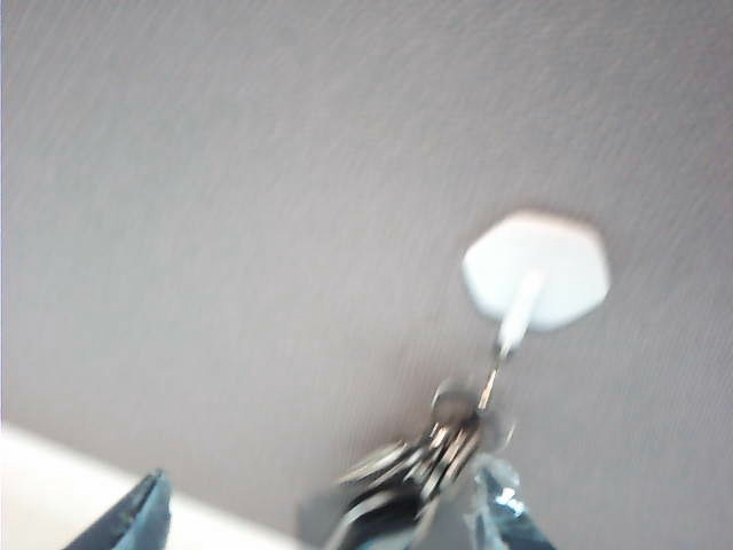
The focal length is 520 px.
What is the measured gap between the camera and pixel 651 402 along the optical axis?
13.5cm

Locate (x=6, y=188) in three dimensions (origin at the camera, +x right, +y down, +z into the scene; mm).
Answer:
(-110, -25, 156)

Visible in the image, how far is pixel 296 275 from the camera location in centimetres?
14.4

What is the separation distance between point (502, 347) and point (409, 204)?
0.155ft

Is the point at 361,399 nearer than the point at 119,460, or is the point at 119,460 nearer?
the point at 361,399

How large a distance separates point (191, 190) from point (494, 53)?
82mm

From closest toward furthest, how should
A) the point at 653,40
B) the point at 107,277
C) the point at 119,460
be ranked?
the point at 653,40 → the point at 107,277 → the point at 119,460

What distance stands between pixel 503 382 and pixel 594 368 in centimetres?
2.5

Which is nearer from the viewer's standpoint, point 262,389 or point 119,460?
point 262,389

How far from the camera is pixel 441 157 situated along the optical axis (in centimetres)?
10.9

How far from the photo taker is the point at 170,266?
15.7 centimetres

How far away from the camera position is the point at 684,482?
0.494 ft

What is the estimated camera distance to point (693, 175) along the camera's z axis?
0.316 feet

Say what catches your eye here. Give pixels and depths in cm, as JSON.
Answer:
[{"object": "keys", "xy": [402, 481], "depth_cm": 17.3}, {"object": "hook", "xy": [517, 316], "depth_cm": 12.6}]

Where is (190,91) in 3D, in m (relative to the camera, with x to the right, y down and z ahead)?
(-0.040, -0.040, 0.116)

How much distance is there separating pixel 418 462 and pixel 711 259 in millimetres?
104

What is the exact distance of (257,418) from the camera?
20.2cm

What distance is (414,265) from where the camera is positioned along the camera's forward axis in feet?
0.424
